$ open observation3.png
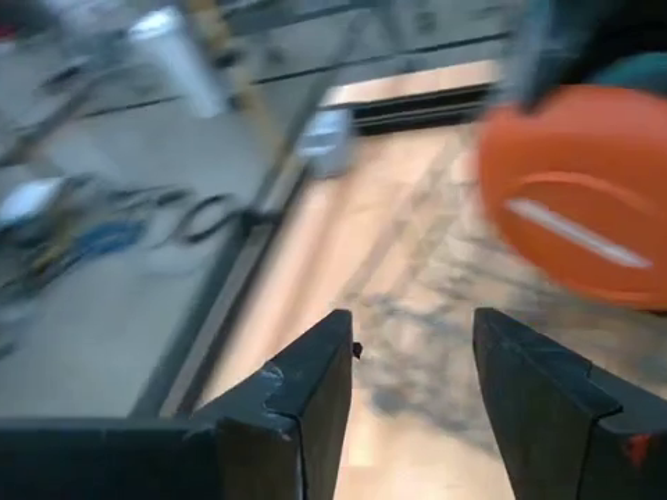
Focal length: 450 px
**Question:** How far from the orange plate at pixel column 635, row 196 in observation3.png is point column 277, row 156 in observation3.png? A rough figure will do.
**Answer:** ~227 centimetres

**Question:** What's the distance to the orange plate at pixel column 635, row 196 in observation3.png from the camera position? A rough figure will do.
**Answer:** ~22 centimetres

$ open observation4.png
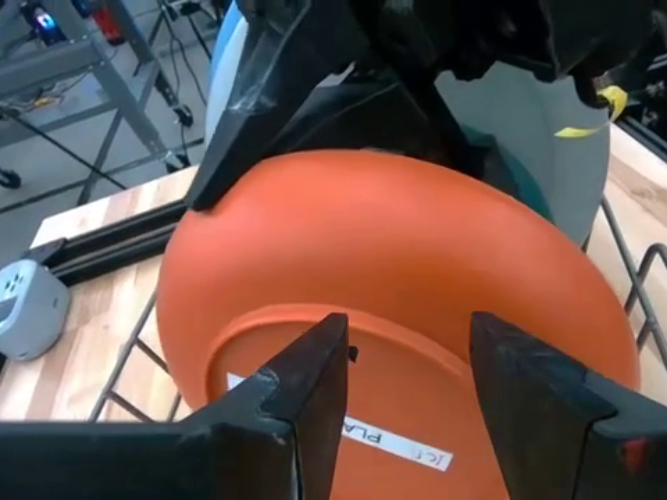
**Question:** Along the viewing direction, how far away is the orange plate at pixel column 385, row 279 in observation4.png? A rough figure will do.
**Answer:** ~13 centimetres

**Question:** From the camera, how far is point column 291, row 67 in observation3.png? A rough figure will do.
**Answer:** ~316 centimetres

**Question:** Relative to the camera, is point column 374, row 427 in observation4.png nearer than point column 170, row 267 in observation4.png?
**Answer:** yep

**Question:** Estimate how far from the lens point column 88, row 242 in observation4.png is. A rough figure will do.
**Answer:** ~60 centimetres

